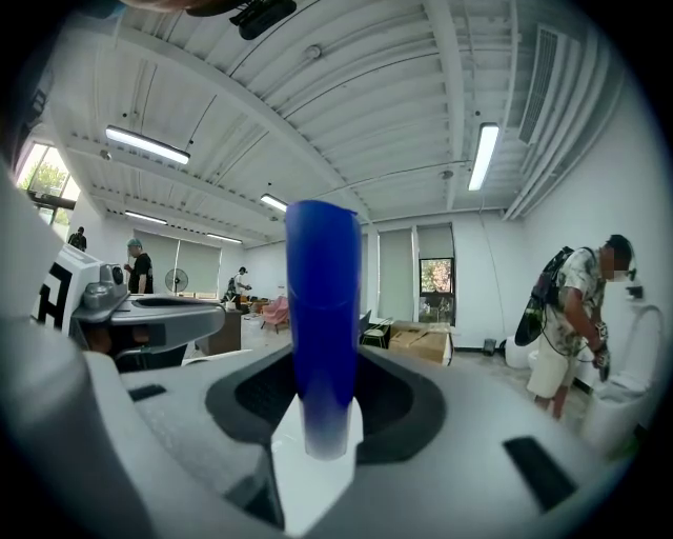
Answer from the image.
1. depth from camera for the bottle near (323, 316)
0.07 meters
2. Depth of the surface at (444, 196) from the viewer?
2.42 meters
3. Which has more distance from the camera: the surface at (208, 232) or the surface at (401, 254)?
The surface at (208, 232)
